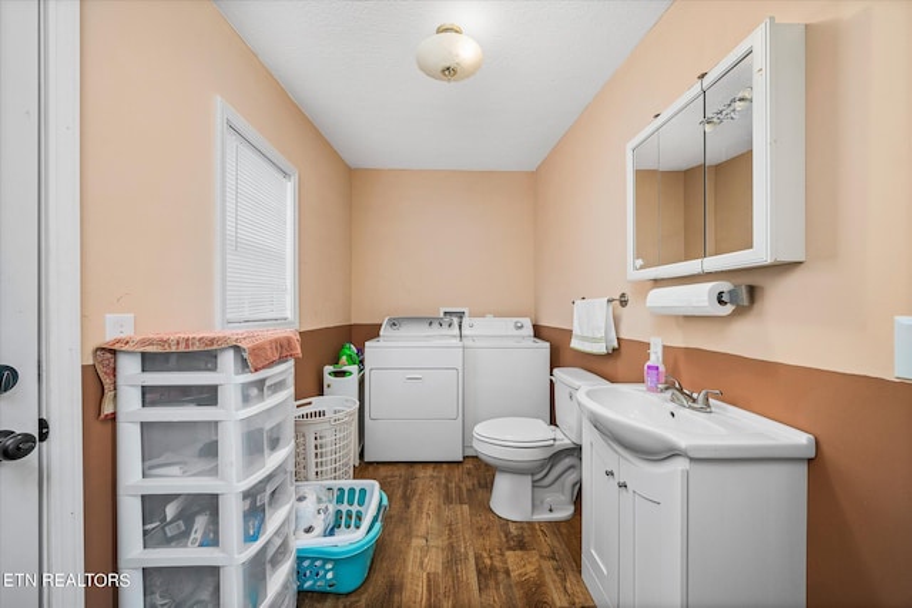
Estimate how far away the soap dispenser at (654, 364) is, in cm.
148.2
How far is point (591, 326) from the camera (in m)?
2.034
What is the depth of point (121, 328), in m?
1.083
